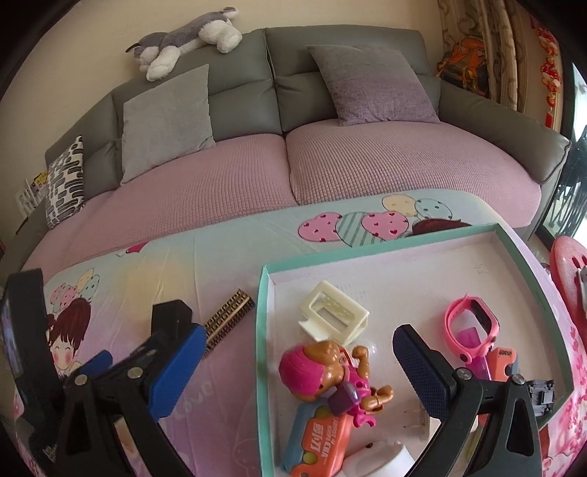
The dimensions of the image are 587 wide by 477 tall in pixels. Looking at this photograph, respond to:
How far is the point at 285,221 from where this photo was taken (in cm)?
31.4

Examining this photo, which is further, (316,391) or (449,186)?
(449,186)

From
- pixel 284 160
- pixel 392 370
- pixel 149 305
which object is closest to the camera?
pixel 392 370

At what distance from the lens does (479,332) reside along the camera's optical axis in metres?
0.154

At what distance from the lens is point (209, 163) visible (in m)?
0.541

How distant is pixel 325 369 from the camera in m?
0.125

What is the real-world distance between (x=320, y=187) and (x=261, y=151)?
0.914 ft

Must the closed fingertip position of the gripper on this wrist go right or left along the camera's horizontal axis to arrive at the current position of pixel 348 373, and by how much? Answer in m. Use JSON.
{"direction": "right", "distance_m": 0.033}

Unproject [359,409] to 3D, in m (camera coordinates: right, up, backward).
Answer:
(0.038, -0.093, -0.115)

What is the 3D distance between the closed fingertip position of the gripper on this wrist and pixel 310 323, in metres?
0.050

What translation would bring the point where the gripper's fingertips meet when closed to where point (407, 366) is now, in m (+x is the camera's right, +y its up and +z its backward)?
(0.050, -0.013, 0.042)

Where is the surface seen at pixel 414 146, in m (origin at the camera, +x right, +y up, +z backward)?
(0.280, 0.271, -0.443)

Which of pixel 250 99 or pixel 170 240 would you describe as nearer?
pixel 170 240

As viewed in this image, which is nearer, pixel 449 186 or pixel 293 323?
pixel 293 323

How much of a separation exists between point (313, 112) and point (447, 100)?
2.066 ft

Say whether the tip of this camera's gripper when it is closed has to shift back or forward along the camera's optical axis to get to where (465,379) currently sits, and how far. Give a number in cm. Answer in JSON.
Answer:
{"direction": "back", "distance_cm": 7.2}

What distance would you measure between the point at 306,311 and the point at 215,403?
0.119 metres

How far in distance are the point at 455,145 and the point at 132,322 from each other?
0.795 m

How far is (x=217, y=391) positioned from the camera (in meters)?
0.169

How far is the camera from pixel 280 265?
22.2 cm

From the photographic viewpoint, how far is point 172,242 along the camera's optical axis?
0.324 m

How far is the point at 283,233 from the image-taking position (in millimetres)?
294

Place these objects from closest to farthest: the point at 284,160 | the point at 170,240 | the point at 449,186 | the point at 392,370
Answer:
1. the point at 392,370
2. the point at 170,240
3. the point at 449,186
4. the point at 284,160

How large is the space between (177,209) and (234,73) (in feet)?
2.254

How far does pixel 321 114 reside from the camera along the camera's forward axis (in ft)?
2.302

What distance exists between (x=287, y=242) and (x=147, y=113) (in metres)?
0.796

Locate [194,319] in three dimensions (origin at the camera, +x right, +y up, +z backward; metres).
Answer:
(-0.114, -0.066, -0.224)
